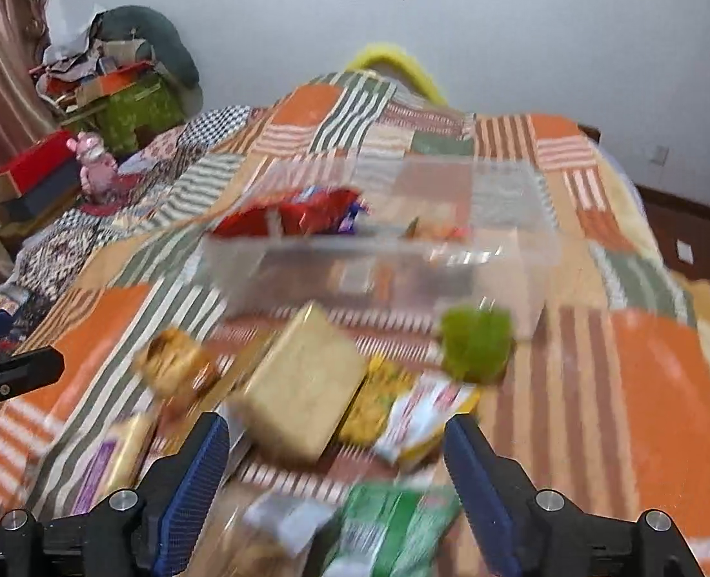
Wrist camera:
Tell me the distance from the viewpoint to the tan box at (304, 390). (Unit: inches) ~8.0 inches.
Tell me the distance from the viewpoint to the purple-labelled pack at (106, 465). (Unit: inches) ~8.1 inches.
Tell me the distance from the viewpoint to the green-and-white bag at (390, 541). (Unit: inches) ~5.7 inches.
Tell me the distance from the viewpoint to the bedspread at (668, 412). (Unit: inches) ~7.8 inches.
Tell me the distance from the viewpoint to the jam biscuit pack at (175, 360). (Unit: inches) ~10.1 inches.
Tell me the distance from the viewpoint to the pink toy at (93, 160). (Unit: inches) ~37.3 inches.
Pixel (199, 461) closer than pixel (123, 414)? Yes.
Is it pixel (425, 335) or pixel (173, 567) that's closer to the camera? Pixel (173, 567).
